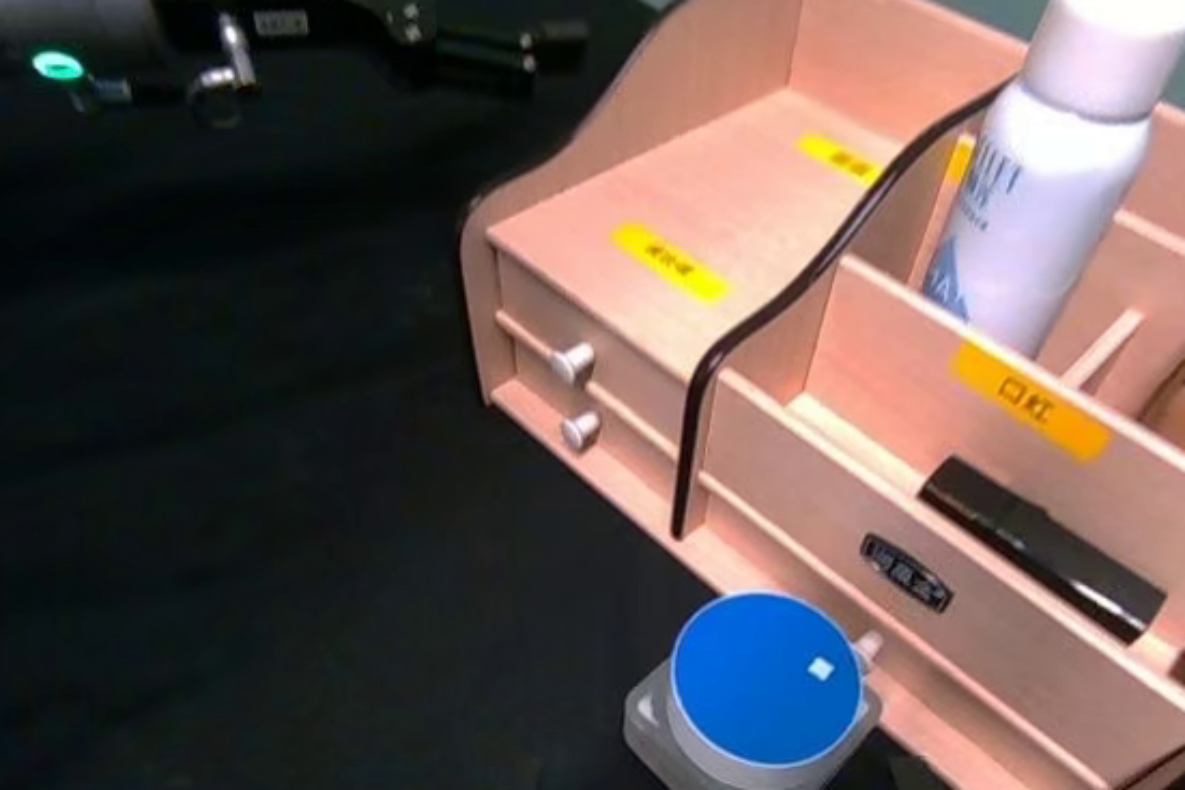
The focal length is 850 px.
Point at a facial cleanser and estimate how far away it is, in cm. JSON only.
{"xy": [1046, 181], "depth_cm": 22.4}
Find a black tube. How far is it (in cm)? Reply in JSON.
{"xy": [1046, 549], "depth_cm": 25.7}
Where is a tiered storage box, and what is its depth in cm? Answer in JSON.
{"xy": [723, 216], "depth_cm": 31.8}
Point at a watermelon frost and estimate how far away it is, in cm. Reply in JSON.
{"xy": [766, 689], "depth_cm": 23.2}
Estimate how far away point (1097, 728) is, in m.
0.223
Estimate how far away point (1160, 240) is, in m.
0.256
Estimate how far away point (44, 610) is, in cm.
28.9
